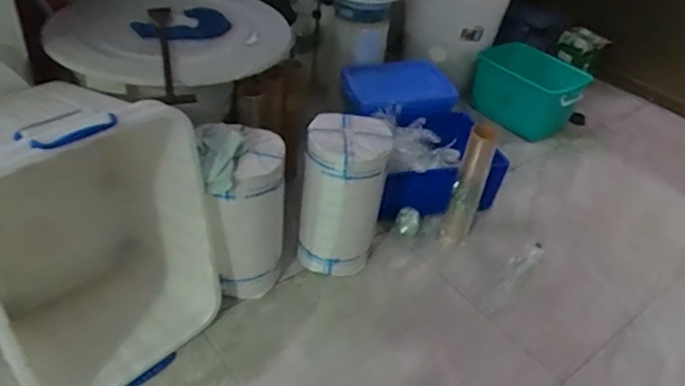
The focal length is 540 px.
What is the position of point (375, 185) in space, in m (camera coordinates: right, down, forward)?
(0.103, -0.024, 1.698)

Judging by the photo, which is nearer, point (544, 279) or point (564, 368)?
point (564, 368)

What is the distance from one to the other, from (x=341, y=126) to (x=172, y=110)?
0.595m

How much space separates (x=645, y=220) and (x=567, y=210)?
32.2 cm

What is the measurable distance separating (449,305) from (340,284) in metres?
0.373

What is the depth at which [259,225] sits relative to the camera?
5.382ft

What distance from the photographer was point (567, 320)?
179.3 centimetres

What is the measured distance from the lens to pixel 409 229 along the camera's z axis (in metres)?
2.064

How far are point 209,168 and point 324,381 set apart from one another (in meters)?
0.675

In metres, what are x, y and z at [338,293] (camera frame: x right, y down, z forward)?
(-0.013, 0.327, 1.781)

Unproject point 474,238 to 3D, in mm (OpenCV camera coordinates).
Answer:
(482, 167, 1992)

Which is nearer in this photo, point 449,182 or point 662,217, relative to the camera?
point 449,182

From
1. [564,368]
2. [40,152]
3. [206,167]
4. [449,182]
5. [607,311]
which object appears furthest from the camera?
[449,182]

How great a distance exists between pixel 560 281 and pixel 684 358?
430mm

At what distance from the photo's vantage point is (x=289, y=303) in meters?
1.762

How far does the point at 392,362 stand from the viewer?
1.567 m

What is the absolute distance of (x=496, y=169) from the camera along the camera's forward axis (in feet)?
6.437

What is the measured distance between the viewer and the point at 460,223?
78.77 inches

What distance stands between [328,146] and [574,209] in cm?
124.3

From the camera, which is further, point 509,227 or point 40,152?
point 509,227

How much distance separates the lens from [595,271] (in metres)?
2.010

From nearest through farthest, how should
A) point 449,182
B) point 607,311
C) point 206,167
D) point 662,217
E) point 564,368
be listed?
point 206,167 < point 564,368 < point 607,311 < point 449,182 < point 662,217

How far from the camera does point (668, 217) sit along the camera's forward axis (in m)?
2.320
